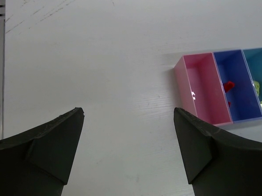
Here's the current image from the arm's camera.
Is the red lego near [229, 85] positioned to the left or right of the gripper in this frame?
right
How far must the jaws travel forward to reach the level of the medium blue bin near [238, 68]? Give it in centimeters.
22.7
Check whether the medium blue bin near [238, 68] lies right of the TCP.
Yes
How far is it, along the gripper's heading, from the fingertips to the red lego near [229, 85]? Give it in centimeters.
20.0
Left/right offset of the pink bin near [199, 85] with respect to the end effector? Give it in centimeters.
right: 17.5
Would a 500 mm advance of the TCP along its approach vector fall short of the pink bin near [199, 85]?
No
